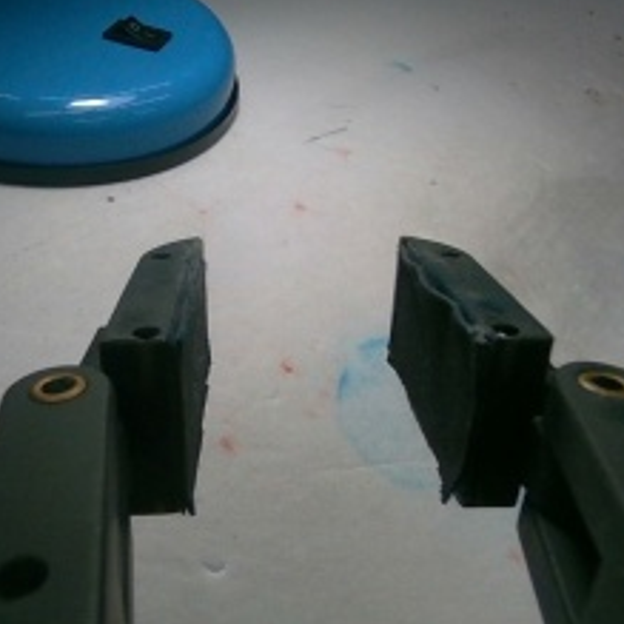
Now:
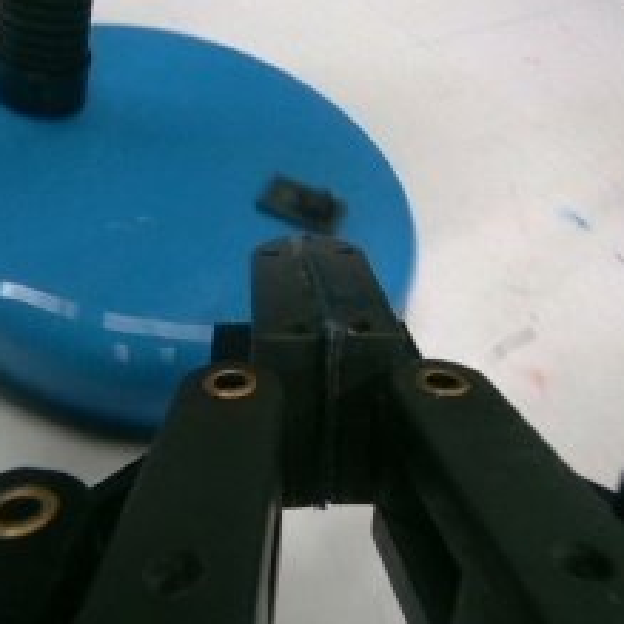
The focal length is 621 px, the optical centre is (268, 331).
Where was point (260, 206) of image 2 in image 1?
[106, 36]
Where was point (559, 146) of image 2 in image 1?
[398, 24]
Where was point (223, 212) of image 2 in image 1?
[78, 40]
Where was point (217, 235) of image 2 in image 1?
[72, 51]
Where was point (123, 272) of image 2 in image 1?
[2, 69]
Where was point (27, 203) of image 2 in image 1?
out of view
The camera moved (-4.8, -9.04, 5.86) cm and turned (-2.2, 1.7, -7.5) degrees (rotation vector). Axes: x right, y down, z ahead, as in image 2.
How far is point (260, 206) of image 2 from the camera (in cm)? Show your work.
In image 1: (106, 36)
Lens distortion: small
With the camera's turn undone = (106, 36) rotated by (2.2, -1.7, 7.5) degrees = (125, -17)
Shift in y = -17 - 206 = -223 px
Pixels from centre = -17 - 331 = -348 px
Depth = (focal length · move down - pixels from centre · move ahead) / shift = (621 · (-9.04) - (-348) · 5.86) / (-223) = (-5613.84 - (-2039.28)) / (-223) = -3574.56 / (-223) = 16.0 cm
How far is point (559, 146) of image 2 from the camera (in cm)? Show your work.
In image 1: (398, 24)
Lens distortion: small
With the camera's turn undone = (398, 24) rotated by (2.2, -1.7, 7.5) degrees = (422, 15)
Shift in x = 422 - 559 = -137 px
Pixels from centre = 422 - 268 = 154 px
Depth = (focal length · move right - pixels from centre · move ahead) / shift = (621 · (-4.8) - 154 · 5.86) / (-137) = (-2980.8 - 902.44) / (-137) = -3883.24 / (-137) = 28.3 cm
